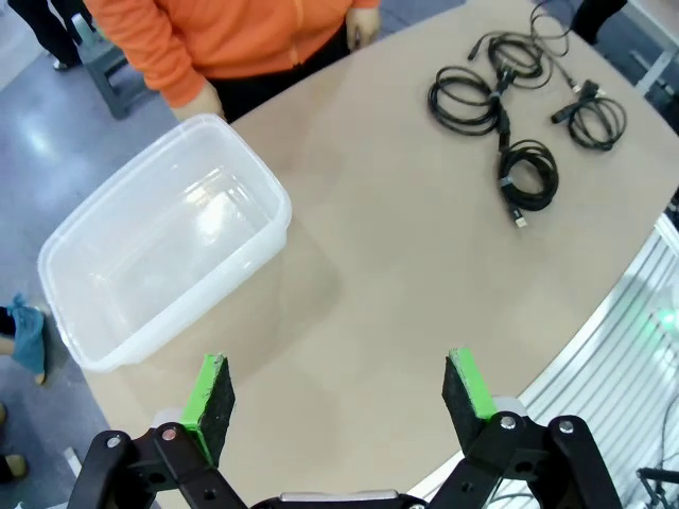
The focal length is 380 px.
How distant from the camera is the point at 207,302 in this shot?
46.9cm

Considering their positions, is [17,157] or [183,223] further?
[17,157]

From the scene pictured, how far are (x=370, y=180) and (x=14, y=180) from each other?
2.302 m

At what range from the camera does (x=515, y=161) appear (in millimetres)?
538

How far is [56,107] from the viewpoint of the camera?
1813mm

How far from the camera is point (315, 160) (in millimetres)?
573

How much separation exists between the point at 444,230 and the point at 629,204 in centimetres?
36.8

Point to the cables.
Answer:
(529, 175)

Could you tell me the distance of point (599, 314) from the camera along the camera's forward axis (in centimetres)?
62.6

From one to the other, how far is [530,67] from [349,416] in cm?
69.4

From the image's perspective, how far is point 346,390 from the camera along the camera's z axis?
1.554ft

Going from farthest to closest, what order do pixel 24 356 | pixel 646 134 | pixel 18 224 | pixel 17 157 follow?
pixel 17 157
pixel 18 224
pixel 24 356
pixel 646 134

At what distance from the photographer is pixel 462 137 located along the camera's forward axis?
578 millimetres

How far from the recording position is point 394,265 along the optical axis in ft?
1.706

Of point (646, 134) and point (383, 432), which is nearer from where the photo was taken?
point (383, 432)

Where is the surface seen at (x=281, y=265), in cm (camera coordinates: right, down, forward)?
(-7.8, 0.5, 52.6)

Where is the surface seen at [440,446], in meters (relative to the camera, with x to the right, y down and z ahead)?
(0.132, 0.239, 0.447)

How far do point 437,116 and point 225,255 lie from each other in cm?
39.7
